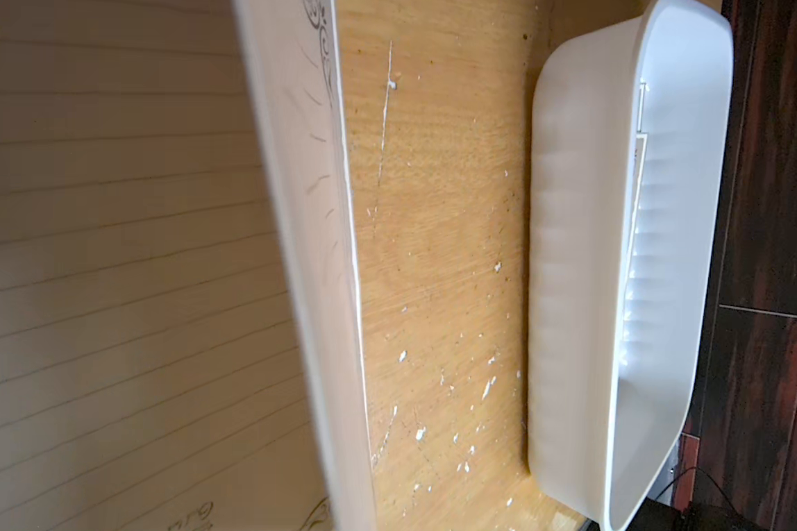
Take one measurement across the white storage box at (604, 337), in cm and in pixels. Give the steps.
True span ≈ 30.2 cm
Endpoints: (584, 514), (641, 16)
Span in pixels = √((641 - 584)² + (514 - 16)²) = 501 px
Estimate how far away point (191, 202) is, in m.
0.16
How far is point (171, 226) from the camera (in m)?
0.16
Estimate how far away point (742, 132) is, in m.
0.65
